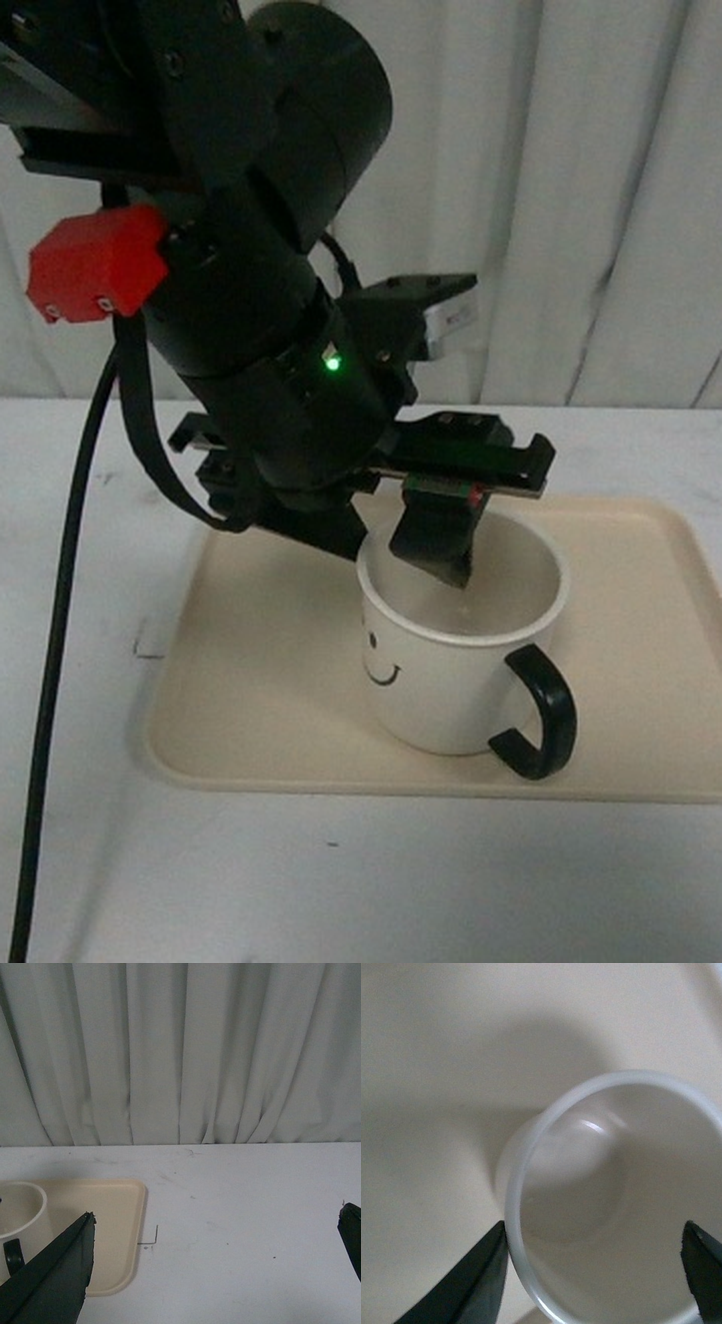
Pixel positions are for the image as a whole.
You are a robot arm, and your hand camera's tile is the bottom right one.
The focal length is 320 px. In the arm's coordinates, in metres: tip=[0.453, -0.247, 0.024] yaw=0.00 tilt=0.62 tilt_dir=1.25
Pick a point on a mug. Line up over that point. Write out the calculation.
Mug: pixel (625, 1208)
Spot straight below the gripper: (543, 1201)
Gap right in the image ~ 0.048 m
Gap up in the image ~ -0.003 m
Image right, in the arm's axes = (cos(yaw), sin(yaw)) = (cos(0.00), sin(0.00)) = (1.000, 0.000)
Image up, in the arm's axes = (-sin(yaw), cos(yaw)) = (0.000, 1.000)
Move = gap right * image right + gap up * image up = 0.048 * (1.000, 0.000) + (-0.003) * (0.000, 1.000) = (0.048, -0.003) m
Goal = tip + move = (0.453, -0.247) + (0.048, -0.003) = (0.501, -0.250) m
Length of the move = sqrt(0.048**2 + (-0.003)**2) = 0.048 m
Already lined up (within 0.02 m)? 0.048 >= 0.02, so no
